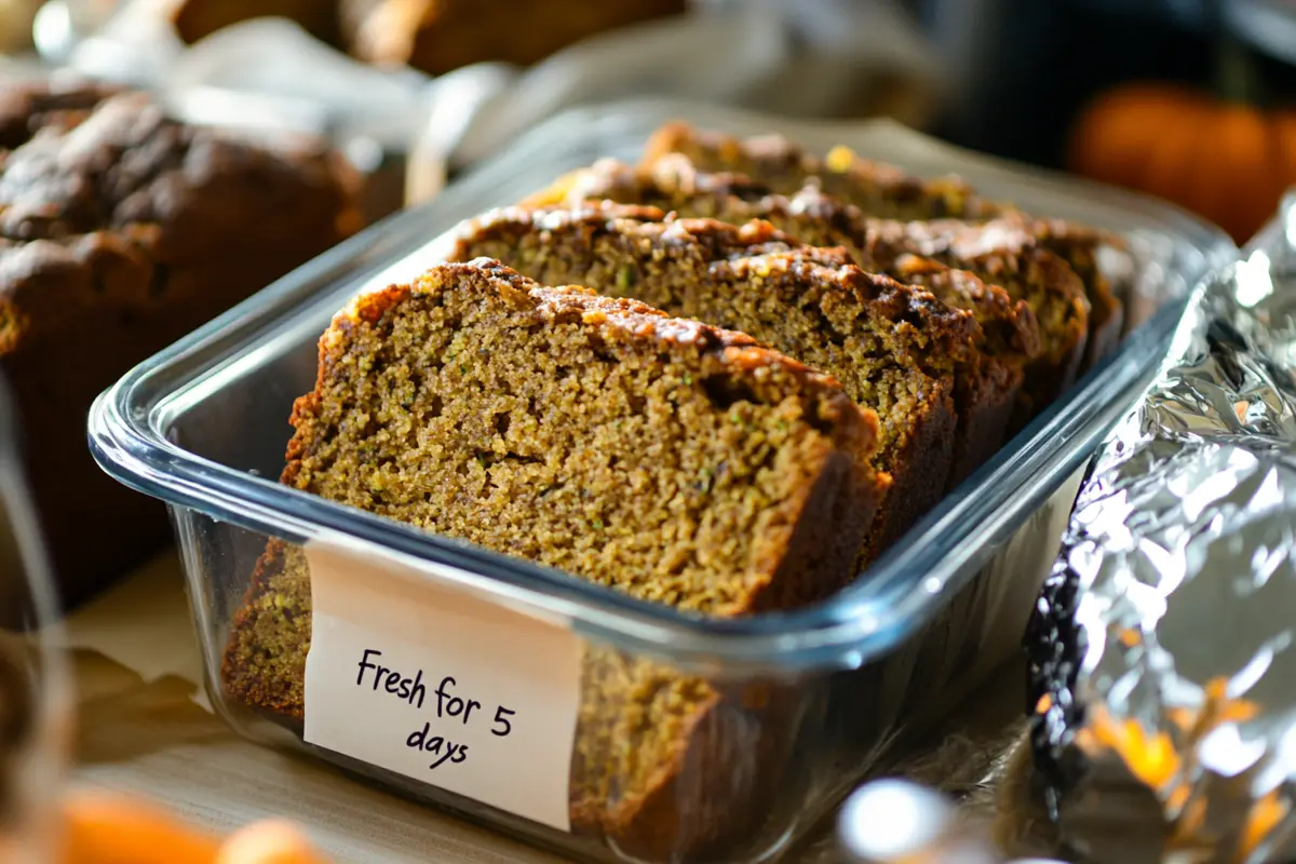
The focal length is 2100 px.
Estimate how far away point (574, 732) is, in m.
0.346
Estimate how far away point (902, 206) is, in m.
0.454
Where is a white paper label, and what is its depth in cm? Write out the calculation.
Position in the image: (441, 683)
Edges: (311, 599), (568, 768)
Apparent size = √((568 − 311)² + (768 − 599)²) = 308 px
Physical size ≈ 5.2 cm
Distance = focal length × physical size / apparent size = 2100 × 5.2 / 308 = 35.5 cm
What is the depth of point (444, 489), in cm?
36.7
